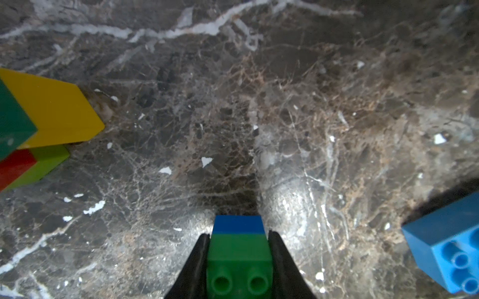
displacement to the yellow brick at (54, 103), fingertip origin, gripper axes
Measure in inches. Round it. Digits only. Use signs: + is right and up and forward. -4, +3, +1
Are my finger tips less than 1.8 in off from the green lego brick at (240, 260)? Yes
